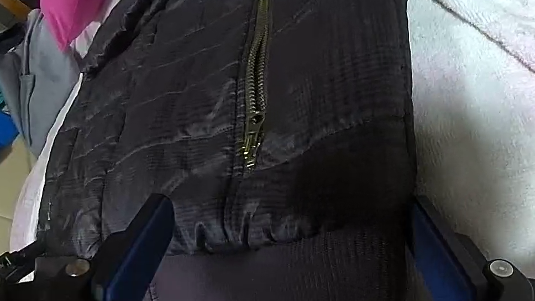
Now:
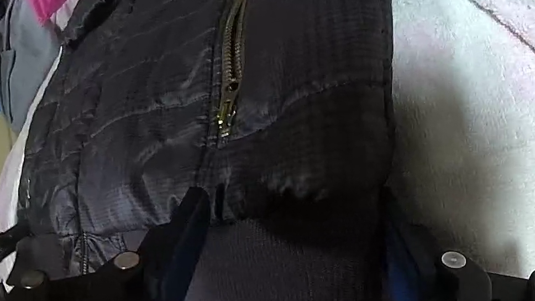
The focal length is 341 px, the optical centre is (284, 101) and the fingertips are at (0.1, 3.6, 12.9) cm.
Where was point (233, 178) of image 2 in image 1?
[260, 208]
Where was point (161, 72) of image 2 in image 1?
[186, 103]
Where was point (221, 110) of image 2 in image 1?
[246, 142]
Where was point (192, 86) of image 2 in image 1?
[217, 118]
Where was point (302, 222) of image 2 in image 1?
[327, 247]
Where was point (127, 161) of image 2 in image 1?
[154, 189]
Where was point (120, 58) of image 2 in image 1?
[143, 87]
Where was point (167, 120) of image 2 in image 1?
[193, 150]
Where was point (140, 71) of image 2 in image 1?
[164, 101]
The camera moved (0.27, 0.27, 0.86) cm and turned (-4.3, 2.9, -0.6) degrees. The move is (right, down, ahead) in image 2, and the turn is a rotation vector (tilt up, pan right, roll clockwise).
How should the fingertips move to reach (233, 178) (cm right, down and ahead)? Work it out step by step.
Same point in image 1: (260, 208)
Lens distortion: small
Corrected for the turn = (260, 208) rotated by (4.3, -2.9, 0.6) degrees = (242, 181)
Disparity in x = 242 - 233 = 9 px, too small to triangulate
Depth by eye ~ 13.1 cm
Right of the camera = (x - centre x) * depth / focal length = (233 - 284) * 13.1 / 341 = -2.0 cm
Down from the camera = (y - centre y) * depth / focal length = (178 - 101) * 13.1 / 341 = 3.0 cm
From the fingertips = (right, down, depth) - fingertips = (-2.0, 3.0, 13.1) - (0.1, 3.6, 12.9) = (-2.1, -0.6, 0.2) cm
Would closing now pinch that exact spot? maybe
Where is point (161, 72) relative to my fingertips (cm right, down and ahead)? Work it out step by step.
Same point in image 1: (186, 103)
Lens distortion: small
Corrected for the turn = (186, 103) rotated by (4.3, -2.9, 0.6) degrees = (167, 76)
Disparity in x = 167 - 161 = 6 px, too small to triangulate
Depth by eye ~ 20.7 cm
Right of the camera ~ -7.8 cm
Down from the camera ~ -1.9 cm
From the fingertips = (right, down, depth) - fingertips = (-7.8, -1.9, 20.7) - (0.1, 3.6, 12.9) = (-7.9, -5.5, 7.8) cm
Would closing now pinch that exact spot? no
